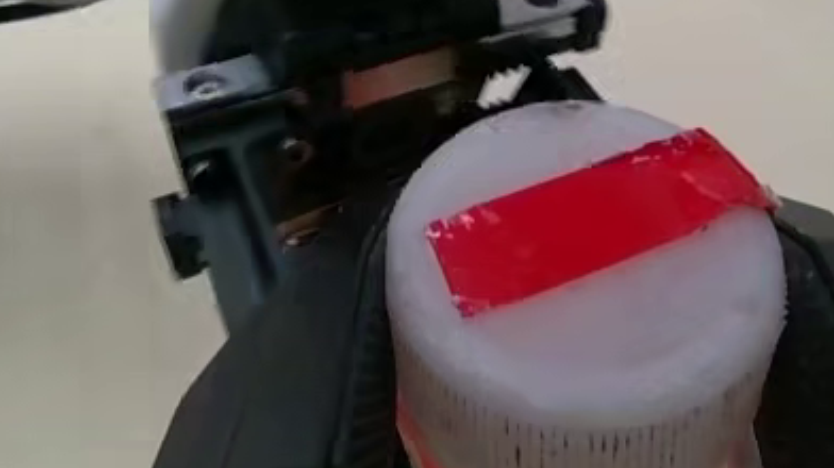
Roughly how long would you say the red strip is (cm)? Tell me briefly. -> Maybe 3.1 cm.
